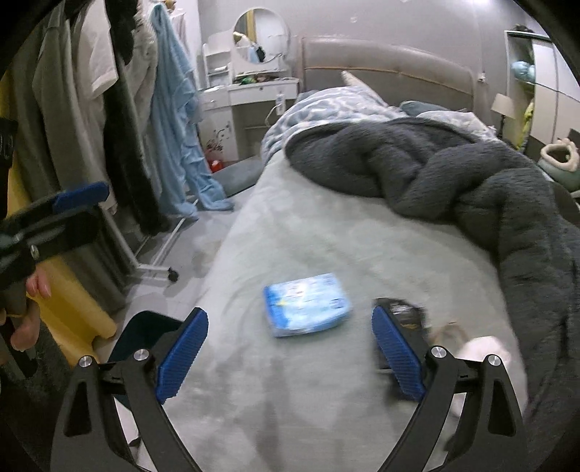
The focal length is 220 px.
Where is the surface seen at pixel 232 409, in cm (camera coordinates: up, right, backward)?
(-13.6, -4.8, -14.3)

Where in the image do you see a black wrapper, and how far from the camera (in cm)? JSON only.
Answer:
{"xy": [404, 311], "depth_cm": 18.7}

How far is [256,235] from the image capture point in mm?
328

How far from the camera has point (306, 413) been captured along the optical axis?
139 millimetres

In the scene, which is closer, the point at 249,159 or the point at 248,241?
the point at 248,241

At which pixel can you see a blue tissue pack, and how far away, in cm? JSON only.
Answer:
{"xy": [307, 304], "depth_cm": 20.5}

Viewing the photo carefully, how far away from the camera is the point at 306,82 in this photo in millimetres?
1273

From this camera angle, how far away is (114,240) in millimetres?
707

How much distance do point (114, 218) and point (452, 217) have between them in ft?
3.449

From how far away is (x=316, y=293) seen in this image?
21.3 cm

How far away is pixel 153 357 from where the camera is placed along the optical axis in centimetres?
6.5

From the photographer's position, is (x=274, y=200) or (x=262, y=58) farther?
(x=262, y=58)

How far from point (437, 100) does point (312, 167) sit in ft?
5.478

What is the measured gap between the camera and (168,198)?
1.044m

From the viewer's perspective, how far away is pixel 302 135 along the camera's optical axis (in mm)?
444

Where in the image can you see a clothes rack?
(109, 127)

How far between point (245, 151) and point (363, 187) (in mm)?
1559

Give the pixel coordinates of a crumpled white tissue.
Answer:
(484,349)

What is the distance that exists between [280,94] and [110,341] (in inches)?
66.08

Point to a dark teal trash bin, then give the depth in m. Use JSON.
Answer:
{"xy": [145, 332], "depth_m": 0.411}

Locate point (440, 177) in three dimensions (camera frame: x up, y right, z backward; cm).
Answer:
(10.0, 22.7, -26.8)

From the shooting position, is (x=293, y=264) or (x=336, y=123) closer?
(x=293, y=264)
